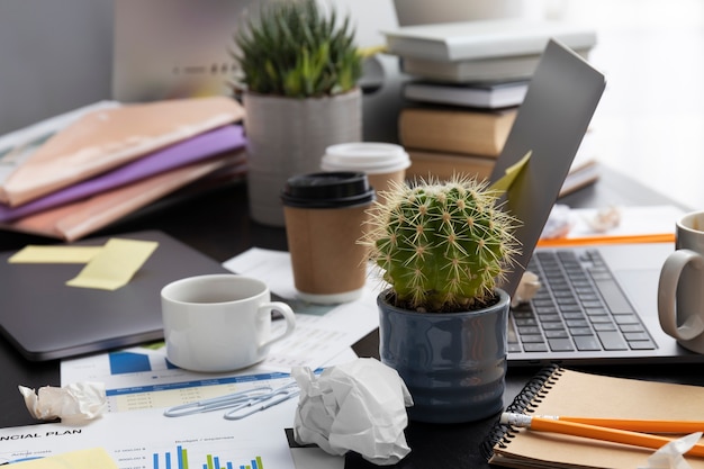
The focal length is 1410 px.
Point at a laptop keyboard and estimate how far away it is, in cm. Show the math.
Location: (576, 308)
Edge pixels: (513, 308), (644, 326)
Apparent size = √((644 − 513)² + (326 − 308)²) = 132 px
Actual size ≈ 11.2 cm
Distance = focal length × actual size / apparent size = 1410 × 11.2 / 132 = 119.6 cm
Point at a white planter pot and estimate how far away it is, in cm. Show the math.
Location: (292, 142)
Edge pixels: (249, 197), (355, 89)
Apparent size = √((355 − 249)² + (197 − 89)²) = 151 px
Actual size ≈ 16.2 cm
Distance = focal length × actual size / apparent size = 1410 × 16.2 / 151 = 151.3 cm
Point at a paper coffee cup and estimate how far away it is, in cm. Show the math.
Location: (327, 234)
Edge pixels: (326, 172), (328, 303)
Apparent size = √((328 − 326)² + (303 − 172)²) = 131 px
Actual size ≈ 11.8 cm
Distance = focal length × actual size / apparent size = 1410 × 11.8 / 131 = 127.0 cm
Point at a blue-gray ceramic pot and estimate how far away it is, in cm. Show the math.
Location: (448, 359)
Edge pixels: (379, 321), (503, 390)
Apparent size = √((503 − 379)² + (390 − 321)²) = 142 px
Actual size ≈ 10.4 cm
Distance = focal length × actual size / apparent size = 1410 × 10.4 / 142 = 103.3 cm
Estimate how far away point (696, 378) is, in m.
1.088
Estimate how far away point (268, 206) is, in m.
1.540
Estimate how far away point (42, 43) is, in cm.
193.4
